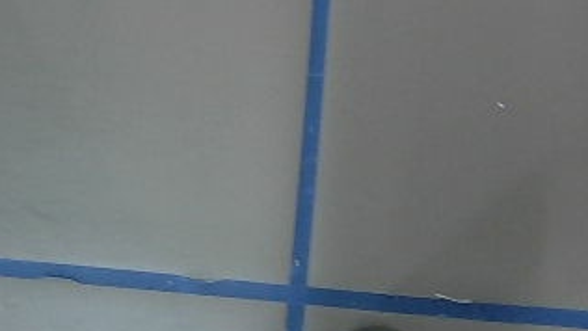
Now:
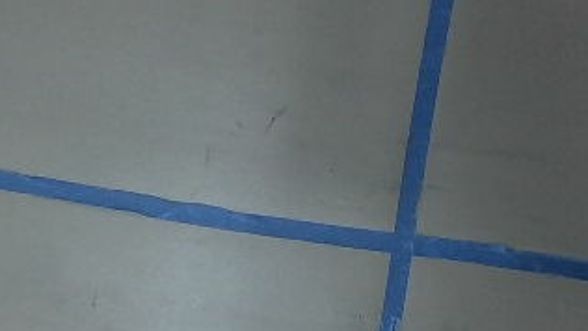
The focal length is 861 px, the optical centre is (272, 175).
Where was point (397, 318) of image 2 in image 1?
out of view
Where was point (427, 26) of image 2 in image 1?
out of view
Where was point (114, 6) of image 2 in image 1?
out of view
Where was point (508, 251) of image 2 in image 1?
out of view
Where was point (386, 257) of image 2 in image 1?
out of view
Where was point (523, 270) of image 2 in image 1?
out of view
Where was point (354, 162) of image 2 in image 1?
out of view
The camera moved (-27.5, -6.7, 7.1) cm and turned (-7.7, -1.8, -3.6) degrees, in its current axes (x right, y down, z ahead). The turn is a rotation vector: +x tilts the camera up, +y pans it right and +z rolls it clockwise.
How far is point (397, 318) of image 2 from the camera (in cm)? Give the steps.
Match in image 1: out of view, so can't triangulate
Estimated depth ≈ 42.2 cm
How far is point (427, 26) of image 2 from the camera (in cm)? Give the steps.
Match in image 1: out of view, so can't triangulate
Estimated depth ≈ 40.4 cm
